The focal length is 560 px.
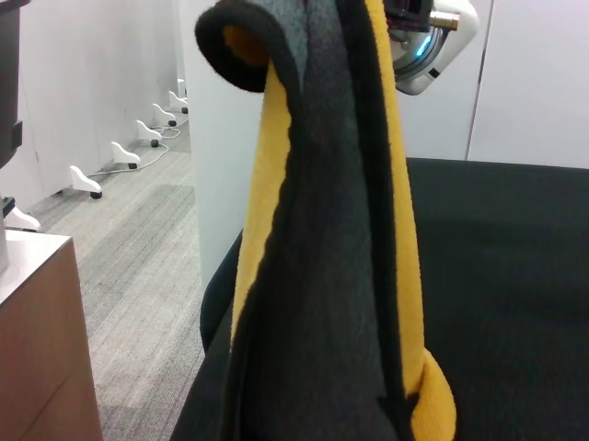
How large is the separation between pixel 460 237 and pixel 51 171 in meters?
2.304

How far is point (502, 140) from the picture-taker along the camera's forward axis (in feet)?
2.553

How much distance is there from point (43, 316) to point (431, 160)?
2.266 ft

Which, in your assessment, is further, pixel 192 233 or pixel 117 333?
pixel 192 233

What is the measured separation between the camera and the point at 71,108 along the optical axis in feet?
8.424

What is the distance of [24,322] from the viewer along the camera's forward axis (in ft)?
2.969

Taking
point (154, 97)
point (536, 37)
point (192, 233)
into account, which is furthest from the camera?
point (154, 97)

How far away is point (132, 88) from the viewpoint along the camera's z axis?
3.146 metres

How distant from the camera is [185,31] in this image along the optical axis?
0.756 meters

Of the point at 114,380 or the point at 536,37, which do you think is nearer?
the point at 536,37

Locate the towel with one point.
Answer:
(322, 276)

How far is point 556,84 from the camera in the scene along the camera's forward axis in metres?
0.739

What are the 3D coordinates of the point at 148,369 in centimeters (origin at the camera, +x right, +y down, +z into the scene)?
(-42.2, 41.2, 156.2)

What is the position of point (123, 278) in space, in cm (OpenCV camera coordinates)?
(-62.4, 20.1, 197.8)

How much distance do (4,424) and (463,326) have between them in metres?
0.786

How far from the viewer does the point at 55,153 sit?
8.164 ft

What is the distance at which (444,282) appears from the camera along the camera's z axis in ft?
1.583

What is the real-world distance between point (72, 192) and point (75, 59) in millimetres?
606
